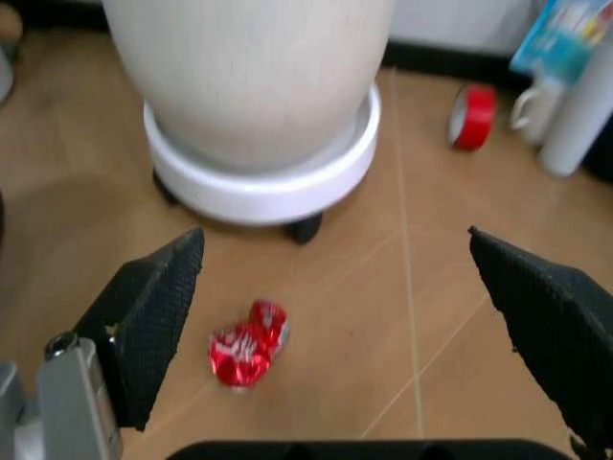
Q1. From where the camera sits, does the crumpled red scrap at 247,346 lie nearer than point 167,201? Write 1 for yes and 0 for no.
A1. 1

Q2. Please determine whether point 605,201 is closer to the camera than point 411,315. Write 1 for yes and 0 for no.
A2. 0

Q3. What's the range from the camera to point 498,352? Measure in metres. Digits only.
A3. 0.420

